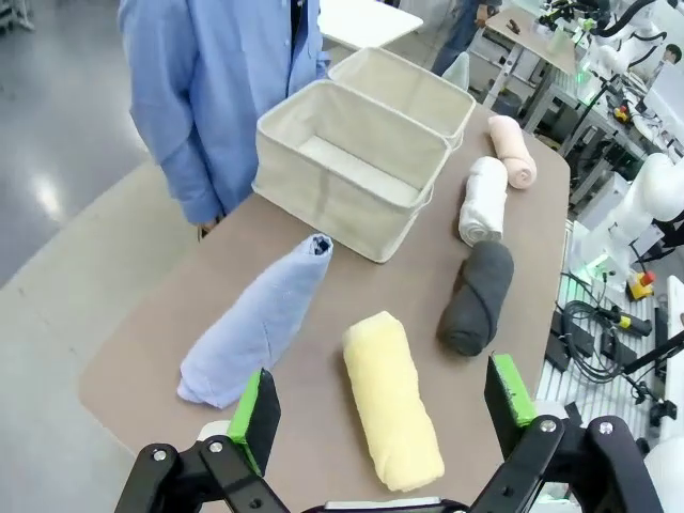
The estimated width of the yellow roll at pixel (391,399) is 8.0 centimeters.
